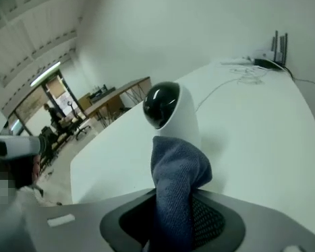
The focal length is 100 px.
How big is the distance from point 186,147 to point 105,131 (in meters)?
0.345

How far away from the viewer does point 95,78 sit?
284.8 cm

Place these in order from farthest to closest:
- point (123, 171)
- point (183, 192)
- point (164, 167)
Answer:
point (123, 171)
point (164, 167)
point (183, 192)

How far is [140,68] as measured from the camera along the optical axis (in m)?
1.475

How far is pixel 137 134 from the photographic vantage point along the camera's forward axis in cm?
25.5

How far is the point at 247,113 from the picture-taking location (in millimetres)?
161

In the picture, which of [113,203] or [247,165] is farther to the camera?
[247,165]

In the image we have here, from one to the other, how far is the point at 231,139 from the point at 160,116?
0.379 feet

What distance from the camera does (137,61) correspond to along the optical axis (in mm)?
1423

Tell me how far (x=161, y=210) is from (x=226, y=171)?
90 mm

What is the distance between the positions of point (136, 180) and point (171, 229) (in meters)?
0.095

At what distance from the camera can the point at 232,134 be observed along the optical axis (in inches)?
5.50

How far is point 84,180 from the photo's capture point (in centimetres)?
19.8

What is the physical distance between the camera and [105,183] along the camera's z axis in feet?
0.550

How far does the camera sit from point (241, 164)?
0.319 ft

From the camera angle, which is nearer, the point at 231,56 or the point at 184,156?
the point at 184,156

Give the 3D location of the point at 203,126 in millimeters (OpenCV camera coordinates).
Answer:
(87, 0, 183)

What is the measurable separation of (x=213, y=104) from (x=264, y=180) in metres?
0.205

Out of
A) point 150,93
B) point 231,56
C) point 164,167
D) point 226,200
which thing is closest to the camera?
point 226,200

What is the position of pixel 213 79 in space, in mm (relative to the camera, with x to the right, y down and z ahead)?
(234, -214, 394)

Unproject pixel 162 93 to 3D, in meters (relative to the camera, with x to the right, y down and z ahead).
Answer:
(0.005, -0.039, 0.123)

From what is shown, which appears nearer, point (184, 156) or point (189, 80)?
point (184, 156)

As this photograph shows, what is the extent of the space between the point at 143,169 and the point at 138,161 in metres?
0.024
